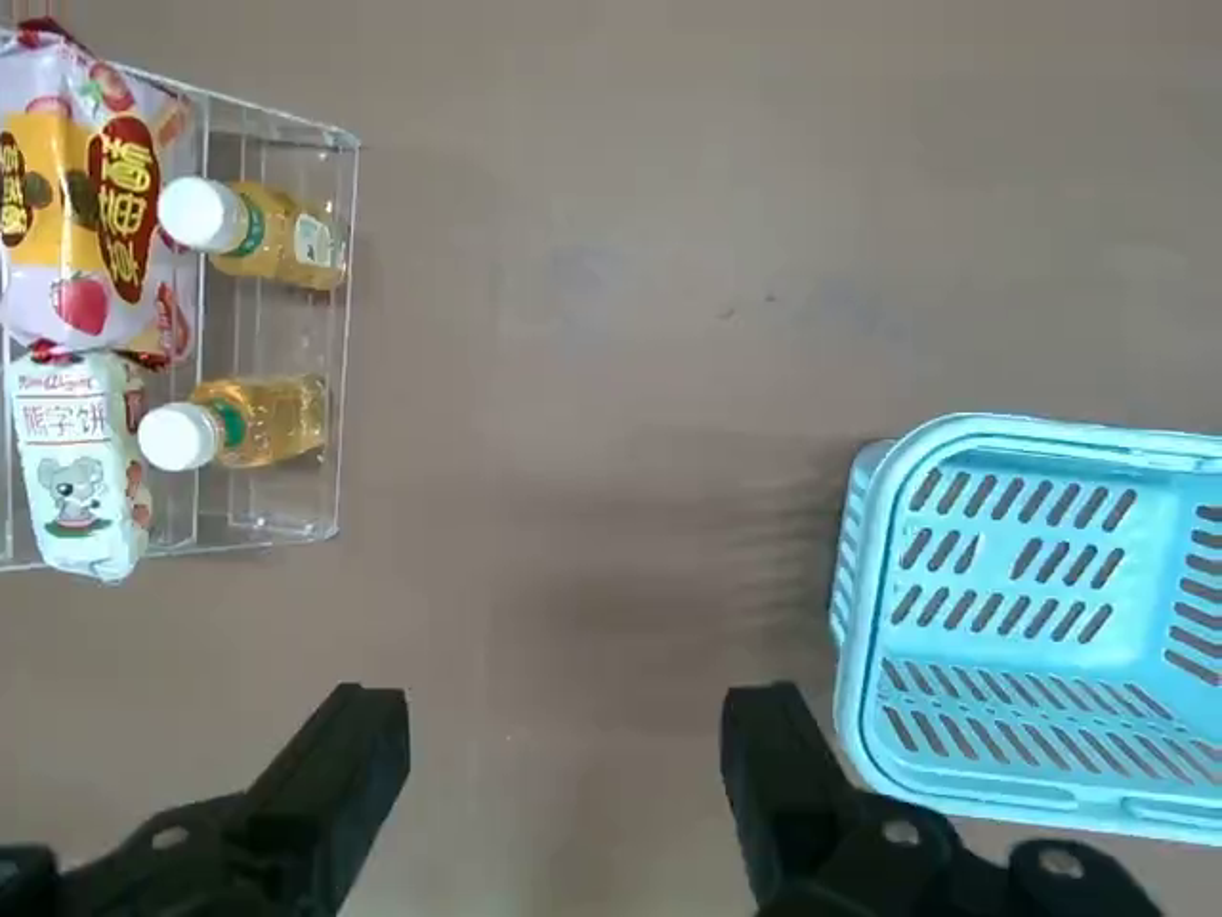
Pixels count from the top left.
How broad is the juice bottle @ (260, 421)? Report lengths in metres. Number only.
0.062
